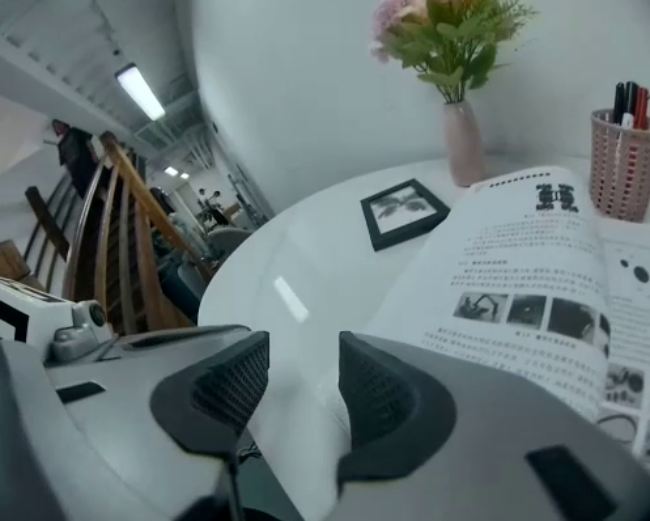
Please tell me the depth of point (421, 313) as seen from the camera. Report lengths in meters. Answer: Its depth is about 0.177 m.
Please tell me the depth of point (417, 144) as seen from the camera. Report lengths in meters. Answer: Its depth is about 0.428 m.
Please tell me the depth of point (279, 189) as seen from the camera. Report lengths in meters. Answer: Its depth is about 1.571 m.
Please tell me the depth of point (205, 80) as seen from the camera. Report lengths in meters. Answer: Its depth is about 1.219 m.
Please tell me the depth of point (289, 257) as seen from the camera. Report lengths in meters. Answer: Its depth is about 0.374 m.
